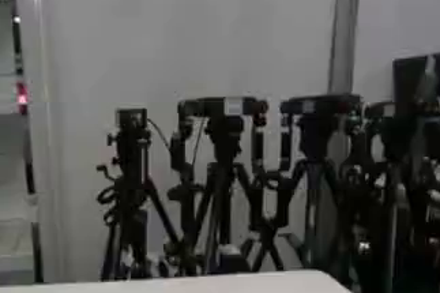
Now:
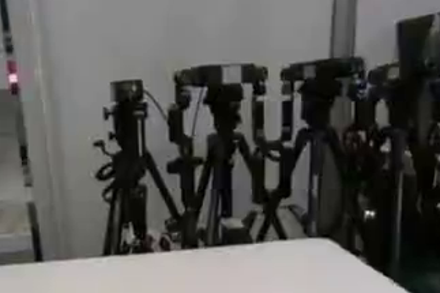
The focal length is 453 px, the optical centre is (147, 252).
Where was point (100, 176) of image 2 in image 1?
[101, 199]
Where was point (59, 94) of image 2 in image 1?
[64, 118]
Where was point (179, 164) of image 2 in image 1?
[179, 190]
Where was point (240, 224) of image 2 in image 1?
[237, 251]
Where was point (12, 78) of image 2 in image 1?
[22, 100]
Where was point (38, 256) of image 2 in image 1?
[39, 277]
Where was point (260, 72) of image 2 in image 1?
[261, 105]
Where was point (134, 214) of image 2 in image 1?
[133, 238]
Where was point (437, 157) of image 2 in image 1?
[430, 193]
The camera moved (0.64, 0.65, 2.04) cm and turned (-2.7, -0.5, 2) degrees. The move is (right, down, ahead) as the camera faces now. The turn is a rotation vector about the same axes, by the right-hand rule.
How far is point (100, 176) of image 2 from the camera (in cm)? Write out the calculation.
In image 1: (101, 199)
Lens distortion: small
Corrected for the turn = (101, 199) rotated by (2.7, 0.5, -2) degrees = (102, 179)
Parallax in y = 179 − 176 = 3 px, too small to triangulate
Depth ≈ 131.9 cm
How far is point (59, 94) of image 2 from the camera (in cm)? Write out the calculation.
In image 1: (64, 118)
Lens distortion: small
Corrected for the turn = (64, 118) rotated by (2.7, 0.5, -2) degrees = (62, 98)
Parallax in y = 98 − 94 = 4 px, too small to triangulate
Depth ≈ 148.6 cm
